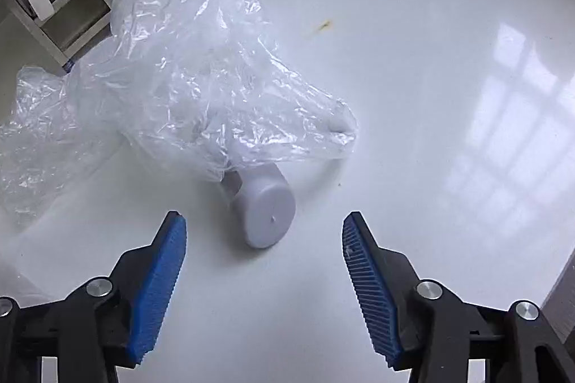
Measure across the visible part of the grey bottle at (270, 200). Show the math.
True span ≈ 2.6 cm
Opposite edges: (236, 215), (292, 191)
Span in pixels = √((292 - 236)² + (215 - 191)²) = 61 px
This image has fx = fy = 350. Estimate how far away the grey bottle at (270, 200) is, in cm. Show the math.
Distance from the camera = focal length × true span / span in pixels = 350 × 2.6 / 61 = 14.9 cm
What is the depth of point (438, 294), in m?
0.073
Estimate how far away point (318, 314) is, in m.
0.135
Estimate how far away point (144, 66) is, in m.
0.132
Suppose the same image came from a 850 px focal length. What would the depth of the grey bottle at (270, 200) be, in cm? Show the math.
Distance from the camera = focal length × true span / span in pixels = 850 × 2.6 / 61 = 36.2 cm
